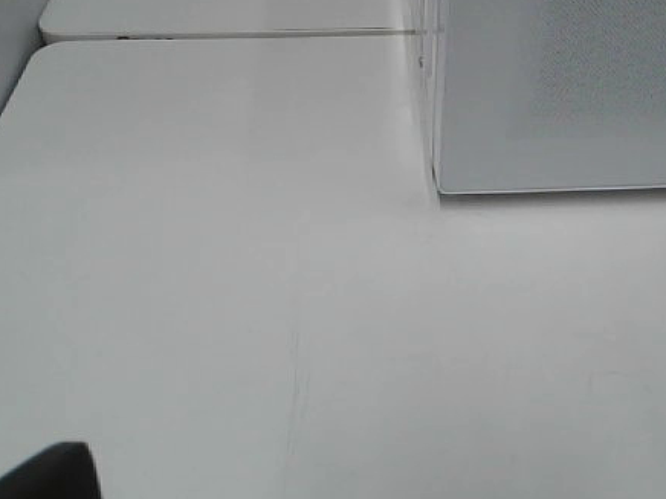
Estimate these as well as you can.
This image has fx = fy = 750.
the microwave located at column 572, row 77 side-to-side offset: right by 10.7 centimeters
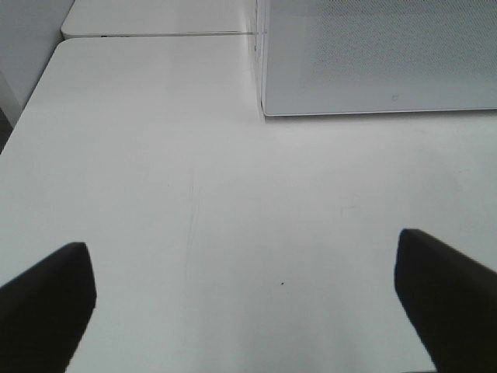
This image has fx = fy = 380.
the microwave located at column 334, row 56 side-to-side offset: right by 11.0 centimeters
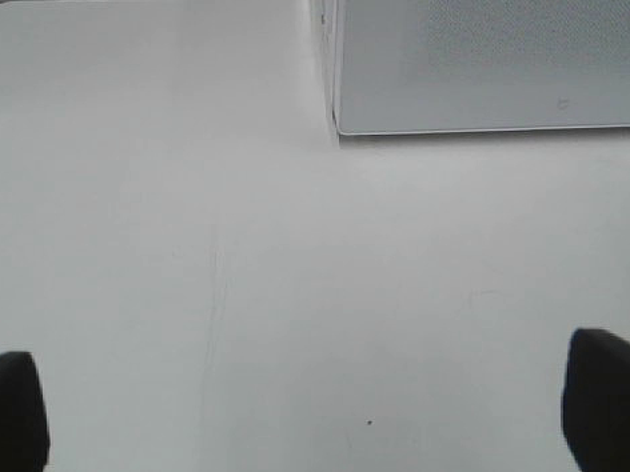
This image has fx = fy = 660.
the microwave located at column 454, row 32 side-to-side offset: right by 10.7 centimeters
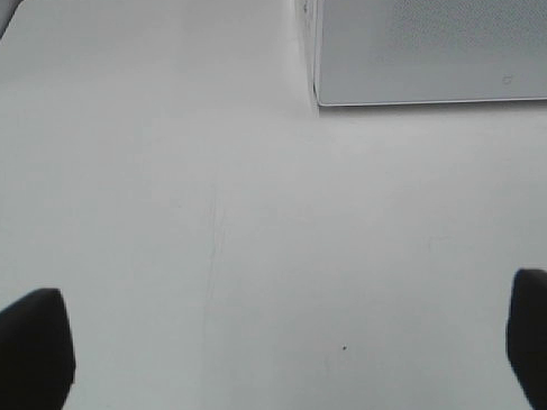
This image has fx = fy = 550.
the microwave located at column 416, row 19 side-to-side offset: right by 10.7 centimeters
